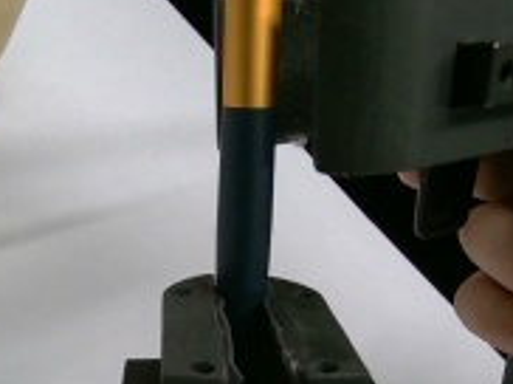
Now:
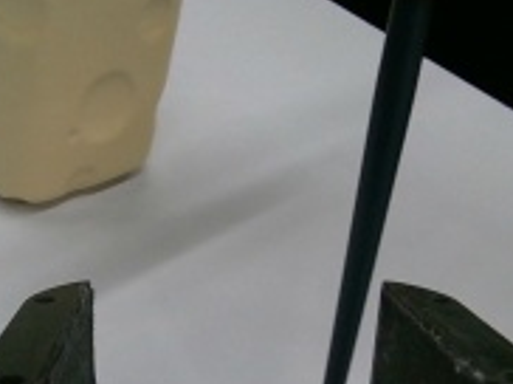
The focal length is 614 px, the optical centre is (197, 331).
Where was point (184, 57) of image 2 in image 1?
[27, 29]
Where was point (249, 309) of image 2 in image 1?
[56, 331]
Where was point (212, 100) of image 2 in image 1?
[51, 85]
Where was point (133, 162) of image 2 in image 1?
out of view
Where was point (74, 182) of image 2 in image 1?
out of view
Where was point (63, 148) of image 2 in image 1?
out of view
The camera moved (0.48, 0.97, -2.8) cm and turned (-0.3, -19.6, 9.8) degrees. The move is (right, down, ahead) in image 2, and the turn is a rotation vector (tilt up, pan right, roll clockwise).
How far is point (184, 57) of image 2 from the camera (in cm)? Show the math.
Same point in image 1: (27, 29)
Lens distortion: small
Corrected for the turn = (27, 29) rotated by (0.3, 19.6, -9.8) degrees = (193, 54)
Shift in x = 193 - 184 = 9 px, too small to triangulate
Depth ≈ 37.2 cm
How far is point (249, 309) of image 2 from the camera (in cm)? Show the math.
Same point in image 1: (56, 331)
Lens distortion: small
Corrected for the turn = (56, 331) rotated by (0.3, 19.6, -9.8) degrees = (269, 333)
Shift in y = 333 - 309 = 24 px
Pixels from centre = 333 - 331 = 2 px
Depth = (focal length × move down - pixels from centre × move ahead) / shift = (614 × 0.97 - 2 × (-2.8)) / 24 = (595.58 - (-5.6)) / 24 = 601.18 / 24 = 25.0 cm
